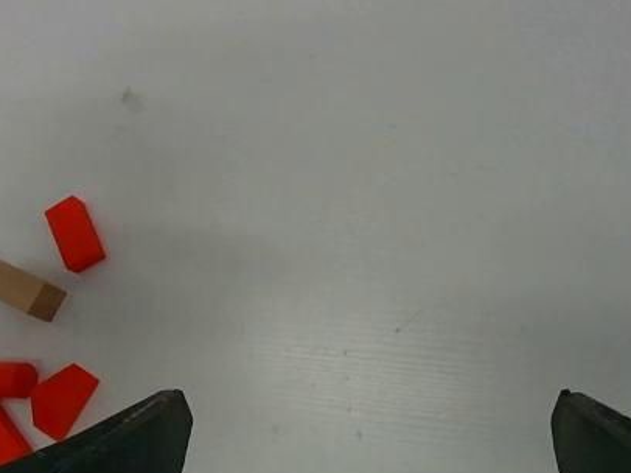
Side of the gripper the red block at pixel (69, 220) is on (as seen in the image): left
To line up with the gripper, the tan block at pixel (0, 279) should be shifted sideways, as seen in the image, to the right.
